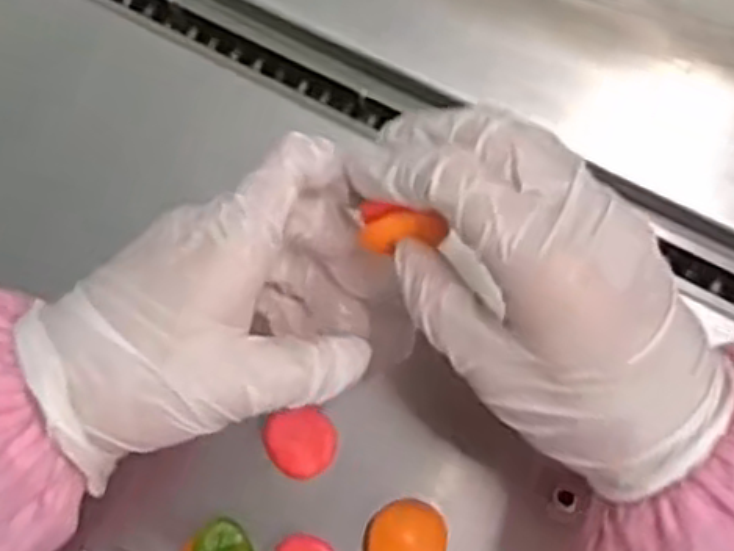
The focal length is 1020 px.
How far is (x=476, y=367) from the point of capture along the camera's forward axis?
302 mm

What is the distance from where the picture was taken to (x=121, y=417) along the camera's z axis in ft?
0.978

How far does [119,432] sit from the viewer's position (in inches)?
11.78

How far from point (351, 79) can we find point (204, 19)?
0.266 ft

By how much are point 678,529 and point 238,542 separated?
0.193m

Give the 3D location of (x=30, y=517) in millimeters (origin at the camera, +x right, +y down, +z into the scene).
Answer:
(-96, 69, 299)

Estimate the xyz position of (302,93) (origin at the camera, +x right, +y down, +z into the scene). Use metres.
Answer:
(-0.032, -0.090, 0.498)

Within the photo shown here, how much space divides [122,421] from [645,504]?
149 mm

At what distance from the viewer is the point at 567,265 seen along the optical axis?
274 millimetres

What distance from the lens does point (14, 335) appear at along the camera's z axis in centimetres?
30.7

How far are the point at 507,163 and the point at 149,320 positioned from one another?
113 millimetres

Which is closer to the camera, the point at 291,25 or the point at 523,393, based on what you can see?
the point at 523,393

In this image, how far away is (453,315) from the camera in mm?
302

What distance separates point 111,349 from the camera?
11.69 inches

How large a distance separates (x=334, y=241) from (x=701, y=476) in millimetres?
137

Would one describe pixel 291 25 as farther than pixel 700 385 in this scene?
Yes

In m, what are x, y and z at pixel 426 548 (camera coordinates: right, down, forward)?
(0.023, 0.106, 0.415)

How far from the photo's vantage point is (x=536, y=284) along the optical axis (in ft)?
0.907

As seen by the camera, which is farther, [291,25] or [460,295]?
[291,25]

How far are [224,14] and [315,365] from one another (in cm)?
24.1

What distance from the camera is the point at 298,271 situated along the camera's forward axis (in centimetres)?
36.5
